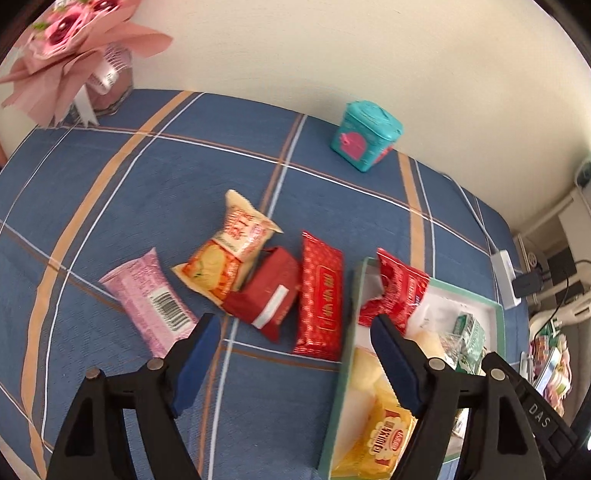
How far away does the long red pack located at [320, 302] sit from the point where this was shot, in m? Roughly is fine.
0.21 m
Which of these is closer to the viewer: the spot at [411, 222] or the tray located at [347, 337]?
the tray located at [347, 337]
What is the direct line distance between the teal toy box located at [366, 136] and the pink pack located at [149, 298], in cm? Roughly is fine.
32 cm
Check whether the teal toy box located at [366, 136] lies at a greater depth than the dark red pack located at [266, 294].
yes
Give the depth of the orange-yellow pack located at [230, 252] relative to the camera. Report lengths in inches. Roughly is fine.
8 in
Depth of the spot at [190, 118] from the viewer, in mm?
315 mm
